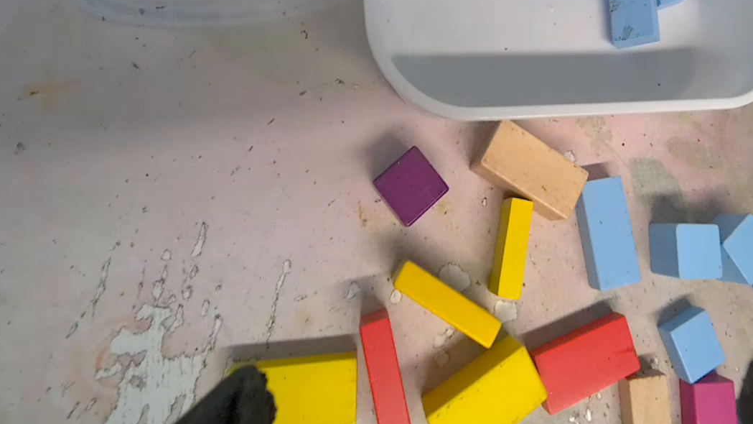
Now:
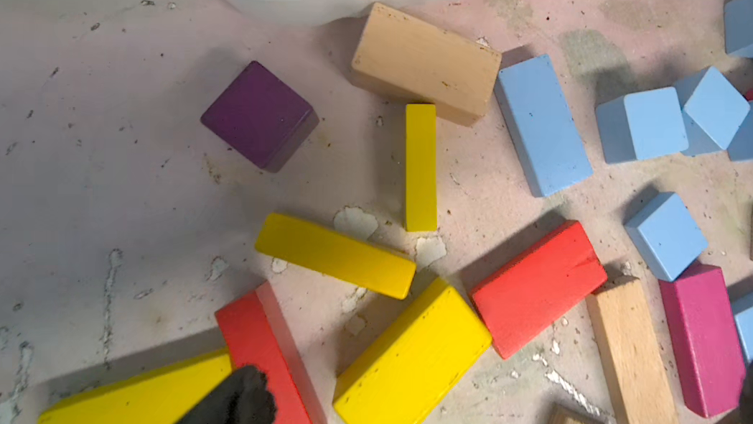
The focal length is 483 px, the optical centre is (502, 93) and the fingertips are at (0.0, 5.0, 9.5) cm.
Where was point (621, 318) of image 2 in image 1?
[646, 404]
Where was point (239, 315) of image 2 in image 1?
[374, 332]
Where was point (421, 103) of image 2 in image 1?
[522, 199]
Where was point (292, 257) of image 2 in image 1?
[417, 297]
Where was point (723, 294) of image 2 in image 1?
[732, 404]
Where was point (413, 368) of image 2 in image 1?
[487, 403]
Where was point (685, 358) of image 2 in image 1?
out of view
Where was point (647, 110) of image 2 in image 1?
[692, 239]
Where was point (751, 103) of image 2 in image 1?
out of view
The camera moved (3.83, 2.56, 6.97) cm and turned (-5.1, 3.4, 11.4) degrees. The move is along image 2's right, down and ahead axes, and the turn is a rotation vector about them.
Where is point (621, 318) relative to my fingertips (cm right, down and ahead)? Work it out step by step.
Same point in image 1: (646, 404)
Lens distortion: small, but non-square pixels can throw off triangulation
Depth by eye ≈ 22.4 cm
Right of the camera ≈ 5.5 cm
Down from the camera ≈ 9.7 cm
Offset = (right, down, depth) - fingertips = (5.5, 9.7, 22.4) - (0.0, 5.0, 9.5) = (5.5, 4.7, 12.9) cm
Between the fingers? no
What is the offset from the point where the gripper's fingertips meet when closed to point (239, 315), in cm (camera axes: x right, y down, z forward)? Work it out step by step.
Same point in image 1: (374, 332)
Lens distortion: small
With the camera's turn undone = (374, 332) rotated by (5.1, -3.4, -11.4) degrees = (394, 306)
Disparity in x = 394 - 239 = 155 px
Pixels from centre = 394 - 502 = -108 px
Depth = (focal length · move right - pixels from centre · move ahead) / disparity = (483 · 3.83 - (-108) · 6.97) / 155 = (1849.89 - (-752.76)) / 155 = 2602.65 / 155 = 16.8 cm
Right of the camera ≈ -9.1 cm
Down from the camera ≈ 7.2 cm
Offset = (right, down, depth) - fingertips = (-9.1, 7.2, 16.8) - (0.0, 5.0, 9.5) = (-9.1, 2.2, 7.3) cm
Between the fingers? no
